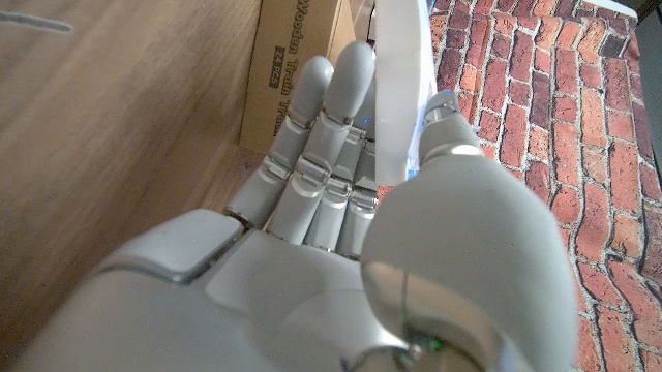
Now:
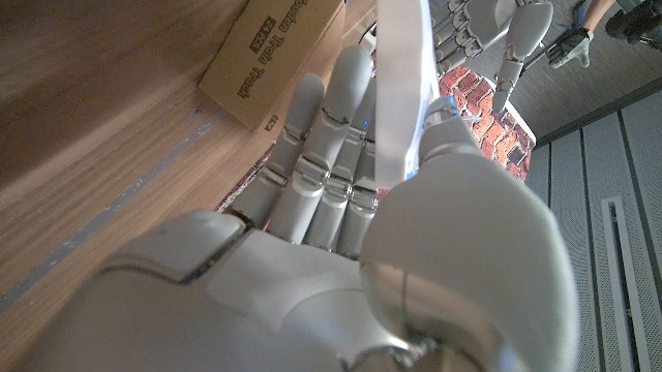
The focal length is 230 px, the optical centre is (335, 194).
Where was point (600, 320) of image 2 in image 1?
out of view
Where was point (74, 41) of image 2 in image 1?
[130, 160]
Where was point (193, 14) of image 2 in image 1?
[213, 83]
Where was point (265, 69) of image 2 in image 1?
[290, 99]
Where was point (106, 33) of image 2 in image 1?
[150, 140]
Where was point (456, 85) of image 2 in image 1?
[495, 7]
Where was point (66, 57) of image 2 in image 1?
[129, 176]
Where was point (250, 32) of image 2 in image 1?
[265, 71]
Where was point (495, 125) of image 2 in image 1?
[567, 25]
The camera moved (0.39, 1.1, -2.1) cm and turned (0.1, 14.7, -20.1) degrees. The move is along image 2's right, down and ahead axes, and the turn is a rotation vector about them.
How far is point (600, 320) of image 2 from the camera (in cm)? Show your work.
Same point in image 1: out of view, so can't triangulate
Depth ≈ 97.1 cm
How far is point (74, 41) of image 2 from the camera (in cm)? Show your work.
Same point in image 1: (130, 160)
Lens distortion: small, but non-square pixels can throw off triangulation
Depth ≈ 11.5 cm
